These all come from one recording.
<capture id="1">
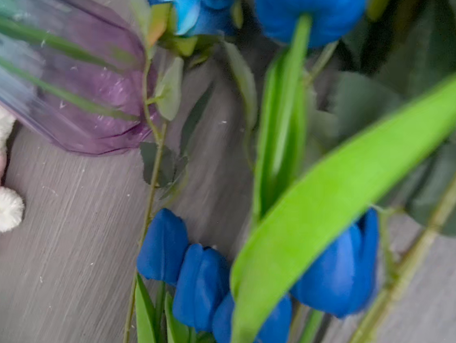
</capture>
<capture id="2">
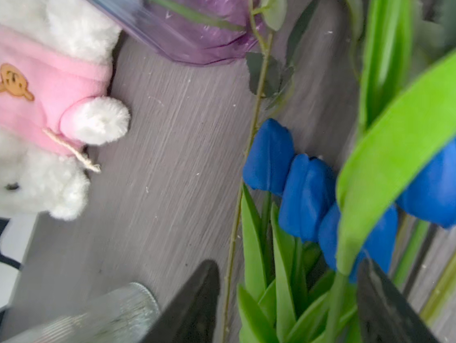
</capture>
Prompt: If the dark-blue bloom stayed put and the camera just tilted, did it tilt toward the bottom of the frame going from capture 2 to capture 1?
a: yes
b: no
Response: b

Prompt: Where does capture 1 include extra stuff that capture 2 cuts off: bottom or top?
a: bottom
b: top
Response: b

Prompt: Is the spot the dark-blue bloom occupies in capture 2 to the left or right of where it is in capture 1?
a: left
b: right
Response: b

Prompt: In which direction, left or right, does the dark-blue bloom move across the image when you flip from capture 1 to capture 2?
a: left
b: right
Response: b

